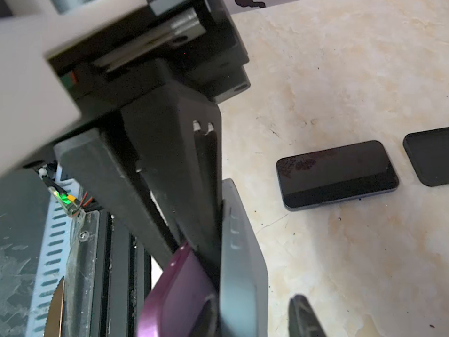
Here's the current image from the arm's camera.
Query: Okay, and how long is the black phone at <350, 172>?
(A) 14.6 centimeters
(B) 22.2 centimeters
Result: (A)
Query: Quick one: is the black phone at <350, 172> under 4 centimeters wide?
(A) No
(B) Yes
Result: (A)
Query: What is the distance between the camera and the black phone at <350, 172>?
(A) 20.5 centimeters
(B) 40.7 centimeters
Result: (B)
Query: Taking depth into account, what's the distance between the black phone at <350, 172> and the pink-cased phone at <181, 291>?
(A) 8.4 centimeters
(B) 68.2 centimeters
(C) 33.9 centimeters
(D) 16.8 centimeters
Result: (C)
